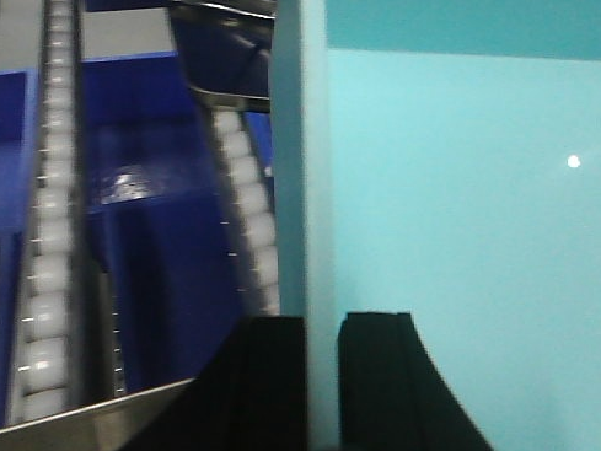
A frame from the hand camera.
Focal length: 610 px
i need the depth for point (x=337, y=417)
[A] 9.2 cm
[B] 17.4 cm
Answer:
[A] 9.2 cm
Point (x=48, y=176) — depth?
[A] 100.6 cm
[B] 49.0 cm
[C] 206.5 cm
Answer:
[B] 49.0 cm
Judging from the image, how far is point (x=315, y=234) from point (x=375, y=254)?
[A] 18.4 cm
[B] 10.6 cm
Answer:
[B] 10.6 cm
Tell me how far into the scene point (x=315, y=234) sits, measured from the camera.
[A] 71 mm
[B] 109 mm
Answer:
[B] 109 mm
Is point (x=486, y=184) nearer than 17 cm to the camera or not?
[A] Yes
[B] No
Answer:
[B] No
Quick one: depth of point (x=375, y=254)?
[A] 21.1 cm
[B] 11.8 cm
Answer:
[A] 21.1 cm
